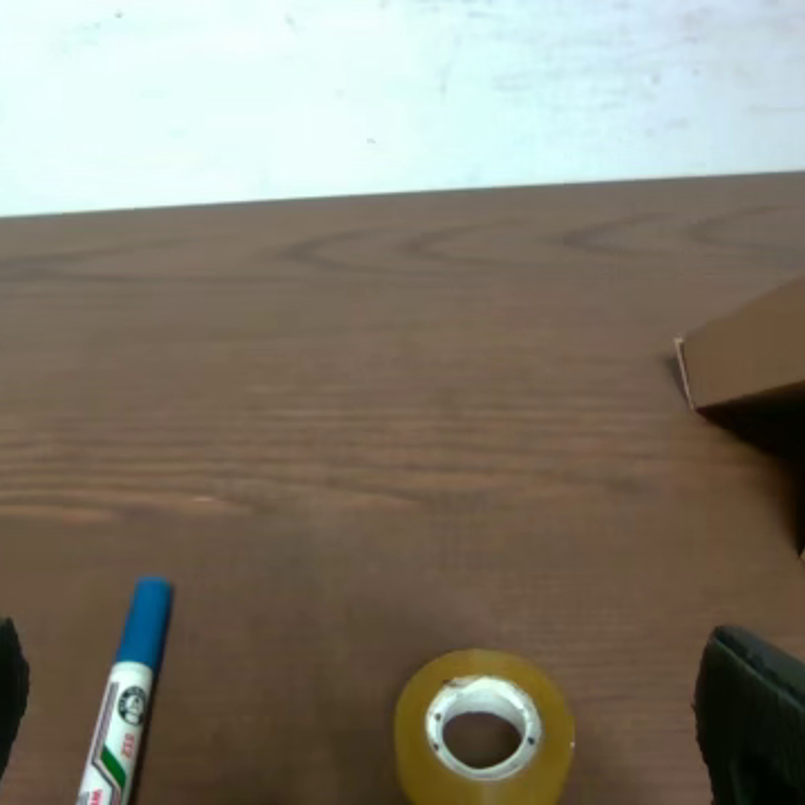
**Question:** If motion from the blue marker near x=130, y=694's position to the tape near x=484, y=727's position continued one more equal step, would it end up to the left or right of the tape near x=484, y=727?
**Answer:** Right

**Question:** If a sideways scanning beam hits the blue marker near x=130, y=694 after the tape near x=484, y=727, is it travelling toward the left or right?
**Answer:** Left

